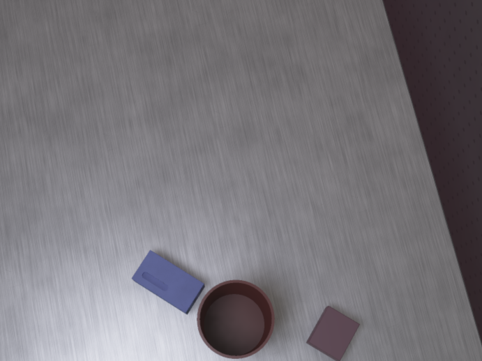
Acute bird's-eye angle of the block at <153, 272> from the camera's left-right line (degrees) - 32 deg
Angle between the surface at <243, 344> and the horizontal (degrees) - 0 deg
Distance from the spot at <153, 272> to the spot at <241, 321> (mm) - 131mm
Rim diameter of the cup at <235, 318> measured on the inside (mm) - 81mm
